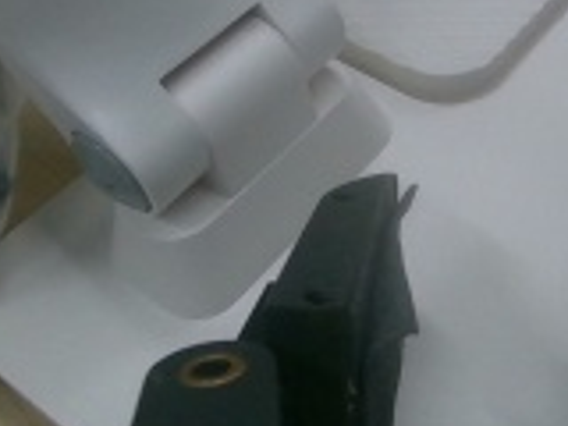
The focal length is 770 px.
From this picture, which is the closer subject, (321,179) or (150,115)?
(150,115)

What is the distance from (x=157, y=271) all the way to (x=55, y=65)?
0.033 m

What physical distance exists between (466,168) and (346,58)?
0.033 m

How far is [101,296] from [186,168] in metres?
0.029

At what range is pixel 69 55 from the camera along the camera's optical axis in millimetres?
97

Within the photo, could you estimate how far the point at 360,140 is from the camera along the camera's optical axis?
12.5 centimetres

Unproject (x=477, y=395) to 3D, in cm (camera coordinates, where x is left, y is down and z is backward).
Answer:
(-2.6, 2.5, -10.2)

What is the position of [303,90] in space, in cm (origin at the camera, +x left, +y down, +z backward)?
(-0.3, -1.8, -11.3)

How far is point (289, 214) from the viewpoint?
4.70 inches

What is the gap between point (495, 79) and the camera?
5.21 inches

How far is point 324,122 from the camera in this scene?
11.9 cm

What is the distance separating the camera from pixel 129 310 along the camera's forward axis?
120mm

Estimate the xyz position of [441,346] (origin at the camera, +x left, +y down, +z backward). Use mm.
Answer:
(-22, 19, -107)

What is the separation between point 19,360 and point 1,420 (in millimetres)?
20

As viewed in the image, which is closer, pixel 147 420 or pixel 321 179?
pixel 147 420

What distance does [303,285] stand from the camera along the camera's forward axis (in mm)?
74

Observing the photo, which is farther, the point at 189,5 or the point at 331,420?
the point at 189,5

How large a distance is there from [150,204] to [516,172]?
57 mm

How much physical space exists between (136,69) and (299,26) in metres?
0.023

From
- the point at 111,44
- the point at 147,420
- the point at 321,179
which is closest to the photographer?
the point at 147,420

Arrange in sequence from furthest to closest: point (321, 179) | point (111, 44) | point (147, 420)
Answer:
point (321, 179)
point (111, 44)
point (147, 420)

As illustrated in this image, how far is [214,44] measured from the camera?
10.6cm

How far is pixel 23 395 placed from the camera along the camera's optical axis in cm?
11.6
